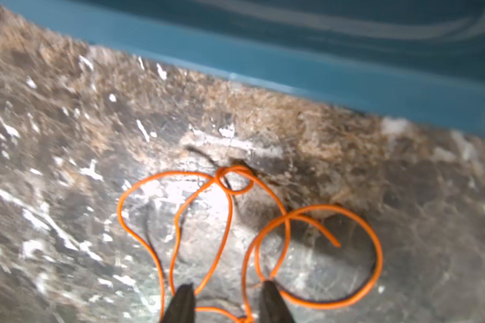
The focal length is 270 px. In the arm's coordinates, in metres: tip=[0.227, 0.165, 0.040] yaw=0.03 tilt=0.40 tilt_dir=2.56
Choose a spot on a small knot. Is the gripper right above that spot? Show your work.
Small knot: pixel (231, 178)
Where the gripper would land: (246, 245)
Error right in the picture ≈ -0.007 m
Error up in the picture ≈ 0.031 m
Picture right, in the arm's axes = (cos(yaw), sin(yaw)) = (cos(0.03), sin(0.03)) = (1.000, 0.030)
Picture up, in the arm's axes = (-sin(yaw), cos(yaw)) = (-0.030, 1.000)
Move = error right × picture right + error up × picture up = -0.007 × (1.000, 0.030) + 0.031 × (-0.030, 1.000) = (-0.008, 0.031) m
Goal = tip + move = (0.227, 0.165) + (-0.008, 0.031) = (0.219, 0.196) m
Length of the move = √((-0.008)² + 0.031²) = 0.032 m
Lined up (within 0.02 m)? 0.032 ≥ 0.02, so no
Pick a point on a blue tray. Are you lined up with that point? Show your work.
Blue tray: pixel (217, 49)
Where the gripper would land: (246, 245)
Error right in the picture ≈ 0.012 m, after correcting for the viewing angle (in raw pixels, the point is left of the landing spot)
Error up in the picture ≈ 0.076 m
Picture right, in the arm's axes = (cos(yaw), sin(yaw)) = (cos(0.03), sin(0.03)) = (1.000, 0.030)
Picture up, in the arm's axes = (-sin(yaw), cos(yaw)) = (-0.030, 1.000)
Move = error right × picture right + error up × picture up = 0.012 × (1.000, 0.030) + 0.076 × (-0.030, 1.000) = (0.010, 0.076) m
Goal = tip + move = (0.227, 0.165) + (0.010, 0.076) = (0.237, 0.241) m
Length of the move = √(0.010² + 0.076²) = 0.077 m
Lined up (within 0.02 m)? 0.077 ≥ 0.02, so no
